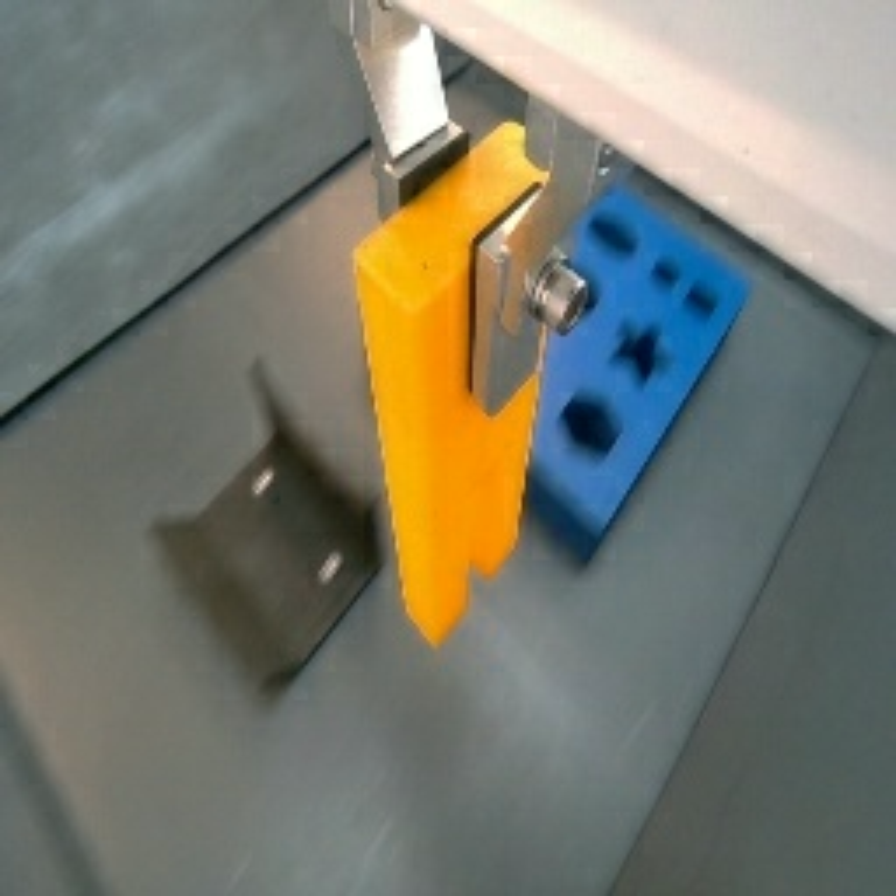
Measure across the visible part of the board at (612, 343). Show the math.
Actual size ≈ 23.0 cm
Edges: (529, 480), (680, 232)
Apparent size = √((680 − 529)² + (480 − 232)²) = 290 px
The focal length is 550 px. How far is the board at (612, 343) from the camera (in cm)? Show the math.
Depth = focal length × actual size ÷ apparent size = 550 × 23.0 ÷ 290 = 43.6 cm
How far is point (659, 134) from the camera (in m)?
0.068
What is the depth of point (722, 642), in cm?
38.0
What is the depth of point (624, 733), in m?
0.356
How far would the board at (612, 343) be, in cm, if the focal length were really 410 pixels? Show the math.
Depth = focal length × actual size ÷ apparent size = 410 × 23.0 ÷ 290 = 32.5 cm
